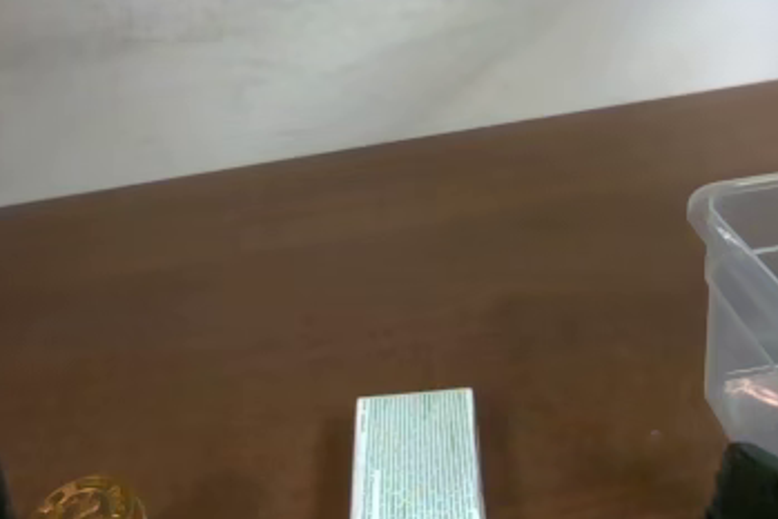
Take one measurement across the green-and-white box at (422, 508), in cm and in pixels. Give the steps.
Actual span ≈ 4.7 cm
Edge pixels: (353, 508), (482, 508)
Span in pixels = 482 - 353 = 129 px
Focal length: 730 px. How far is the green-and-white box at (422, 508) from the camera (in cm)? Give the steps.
Depth = focal length · actual span / span in pixels = 730 · 4.7 / 129 = 26.6 cm
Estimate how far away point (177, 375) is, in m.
0.395
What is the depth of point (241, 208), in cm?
56.3
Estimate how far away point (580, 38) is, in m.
0.598
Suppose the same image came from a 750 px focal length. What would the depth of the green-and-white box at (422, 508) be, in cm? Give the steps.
Depth = focal length · actual span / span in pixels = 750 · 4.7 / 129 = 27.3 cm
